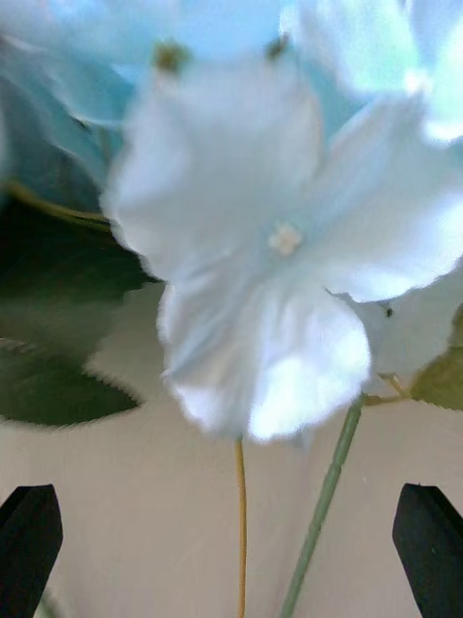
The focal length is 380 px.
Which object has the greater depth, the spot at (379, 232) or the spot at (311, 523)?
A: the spot at (311, 523)
B: the spot at (379, 232)
A: the spot at (311, 523)
If I'm looking through this camera, how far away is the spot at (324, 445)?
A: 4.0 cm
B: 8.8 cm
C: 19.1 cm
D: 41.7 cm
C: 19.1 cm
For the log: distance between the spot at (311, 523) and the spot at (379, 232)?
A: 9.1 cm
B: 18.7 cm
B: 18.7 cm
which one closer to camera, the spot at (429, 46) or the spot at (41, 315)?
A: the spot at (41, 315)
B: the spot at (429, 46)
B: the spot at (429, 46)
Is the distance from the camera to the spot at (20, 506) smaller than the distance from the camera to the spot at (115, 456)?
A: Yes
B: No
A: Yes
I want to know how far the spot at (115, 456) is from the spot at (324, 445).
A: 19.9 cm
B: 5.2 cm
C: 10.2 cm
D: 2.7 cm
C: 10.2 cm
